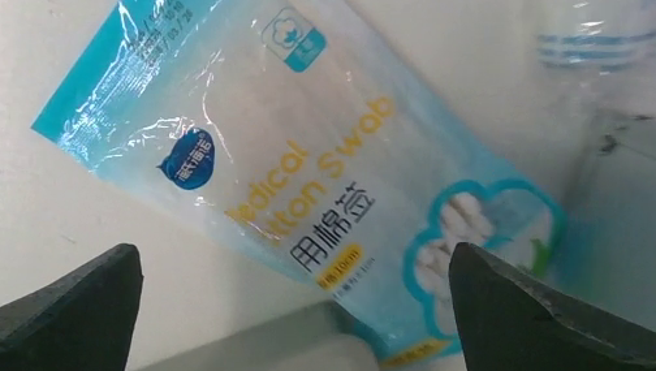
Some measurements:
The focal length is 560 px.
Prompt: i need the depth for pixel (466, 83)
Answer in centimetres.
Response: 18.7 cm.

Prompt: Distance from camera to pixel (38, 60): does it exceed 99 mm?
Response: Yep.

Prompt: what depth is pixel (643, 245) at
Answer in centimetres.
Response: 16.7 cm.

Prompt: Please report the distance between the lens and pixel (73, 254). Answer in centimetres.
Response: 18.7 cm.

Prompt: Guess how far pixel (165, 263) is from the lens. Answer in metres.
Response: 0.194 m.

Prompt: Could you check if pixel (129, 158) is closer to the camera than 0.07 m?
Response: Nope.

